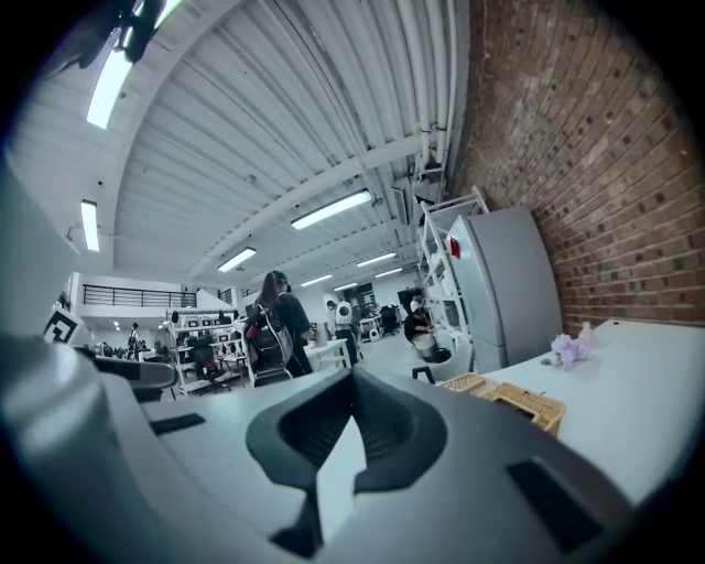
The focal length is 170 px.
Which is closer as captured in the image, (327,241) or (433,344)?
(433,344)

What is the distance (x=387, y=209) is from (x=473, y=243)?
265.6 cm

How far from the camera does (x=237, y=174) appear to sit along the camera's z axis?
1.56m

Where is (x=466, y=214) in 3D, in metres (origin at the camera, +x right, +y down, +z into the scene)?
(1.268, -0.797, 1.583)

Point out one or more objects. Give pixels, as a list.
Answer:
- box (518, 402)

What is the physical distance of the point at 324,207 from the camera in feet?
6.95

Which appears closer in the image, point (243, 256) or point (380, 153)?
point (380, 153)

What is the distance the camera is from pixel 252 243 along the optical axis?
3191 mm

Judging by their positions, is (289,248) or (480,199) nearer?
(480,199)

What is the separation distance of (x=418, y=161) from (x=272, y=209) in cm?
211.4

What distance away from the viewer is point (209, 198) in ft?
5.62

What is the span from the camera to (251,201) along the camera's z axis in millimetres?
2069

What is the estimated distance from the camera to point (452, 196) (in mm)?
2153

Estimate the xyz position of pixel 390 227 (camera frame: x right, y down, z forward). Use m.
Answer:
(0.899, -1.407, 3.896)

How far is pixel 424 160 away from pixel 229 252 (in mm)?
3981

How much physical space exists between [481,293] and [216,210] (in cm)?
327.7

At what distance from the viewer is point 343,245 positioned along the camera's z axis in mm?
4053

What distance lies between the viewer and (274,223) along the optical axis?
275.6 centimetres
